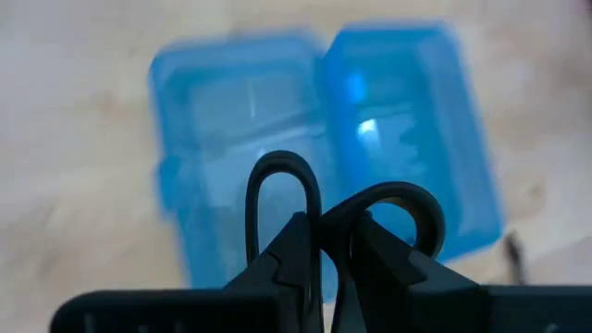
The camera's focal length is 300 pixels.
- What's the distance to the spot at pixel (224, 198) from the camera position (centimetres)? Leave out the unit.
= 23.6
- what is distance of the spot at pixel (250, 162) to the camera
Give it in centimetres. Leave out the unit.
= 24.6
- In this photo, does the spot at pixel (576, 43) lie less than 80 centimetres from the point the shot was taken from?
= yes
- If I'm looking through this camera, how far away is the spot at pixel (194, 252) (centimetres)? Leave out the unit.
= 22.7
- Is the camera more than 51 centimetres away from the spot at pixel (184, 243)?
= no
